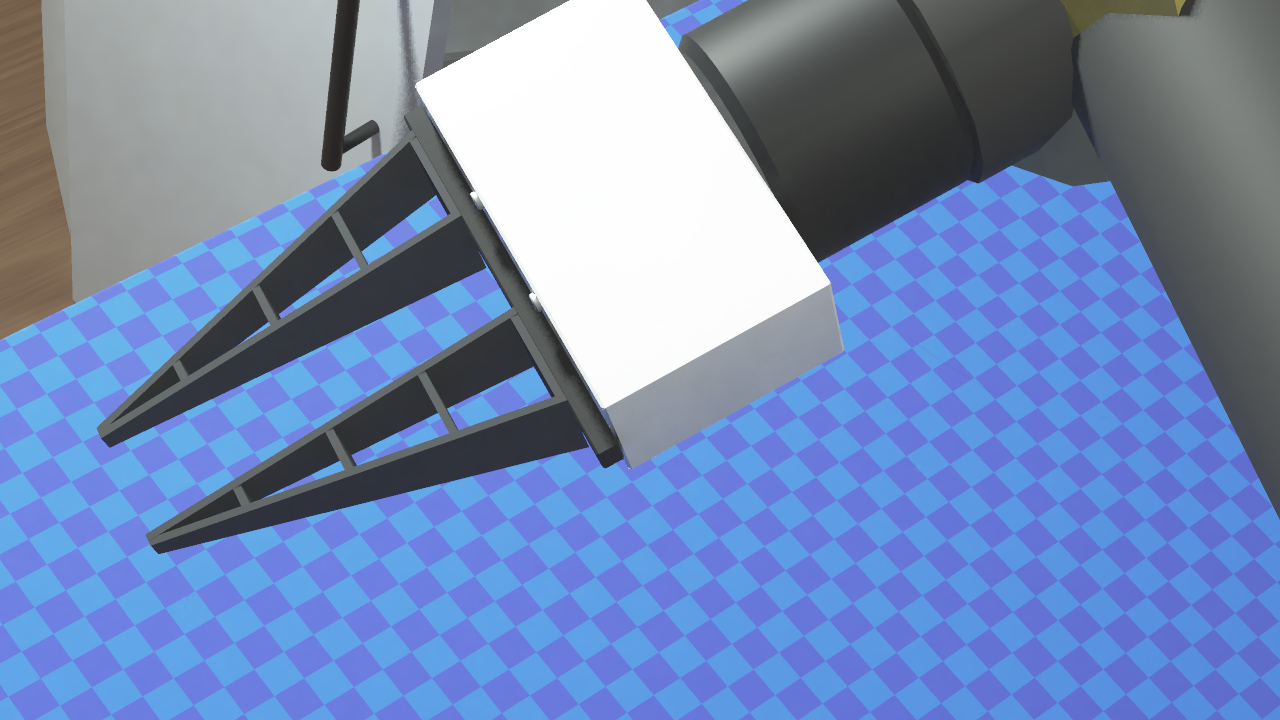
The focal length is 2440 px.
Question: Need depth of the surface at (793, 333) from the camera.
Answer: 59.9cm

Question: Camera distance of the surface at (1231, 10)?
Answer: 57.0cm

Question: does the camera sit more than 20cm from the surface at (164, 529)
Yes or no?
Answer: Yes

